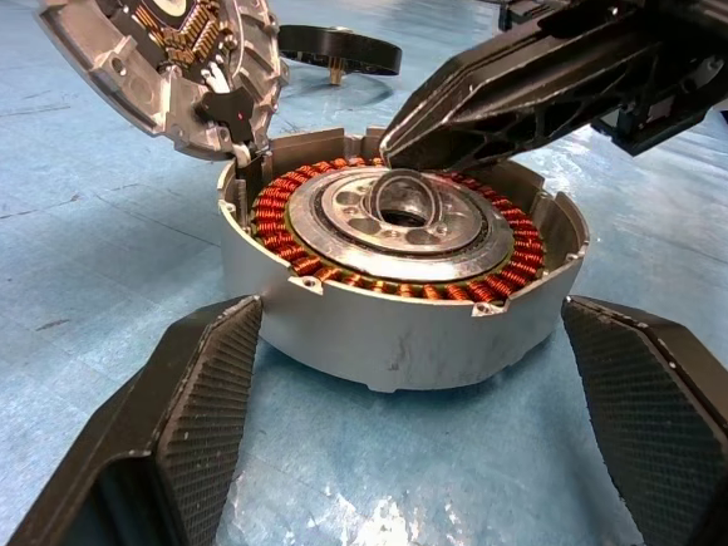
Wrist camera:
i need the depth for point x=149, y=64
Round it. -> That's 11 cm.
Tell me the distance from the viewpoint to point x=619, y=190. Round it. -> The depth is 25 cm.
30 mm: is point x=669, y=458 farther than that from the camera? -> Yes.
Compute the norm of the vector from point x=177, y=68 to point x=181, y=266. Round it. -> My estimate is 5 cm.
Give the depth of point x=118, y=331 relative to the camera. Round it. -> Roughly 12 cm.
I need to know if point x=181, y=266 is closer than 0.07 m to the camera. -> No.
